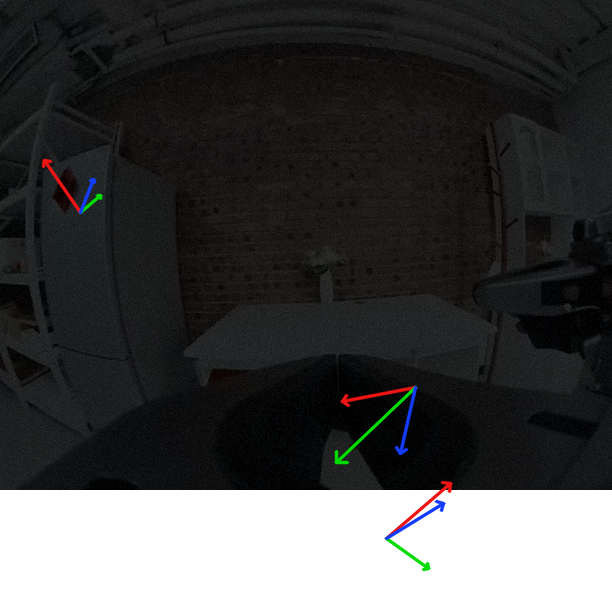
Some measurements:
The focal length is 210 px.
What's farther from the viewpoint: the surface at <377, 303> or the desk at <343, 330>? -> Farther: the surface at <377, 303>
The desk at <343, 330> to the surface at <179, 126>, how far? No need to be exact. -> Approximately 5 ft.
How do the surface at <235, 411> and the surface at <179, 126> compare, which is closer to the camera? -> The surface at <235, 411>.
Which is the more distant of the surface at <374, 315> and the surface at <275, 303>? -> I think the surface at <275, 303>.
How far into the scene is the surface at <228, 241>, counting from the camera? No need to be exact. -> Maybe 4 ft.
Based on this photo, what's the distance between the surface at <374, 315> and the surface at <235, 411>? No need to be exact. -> Around 3 ft.
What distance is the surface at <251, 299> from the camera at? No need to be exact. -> 4 ft.
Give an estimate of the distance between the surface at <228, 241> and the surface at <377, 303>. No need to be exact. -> It's about 3 ft.
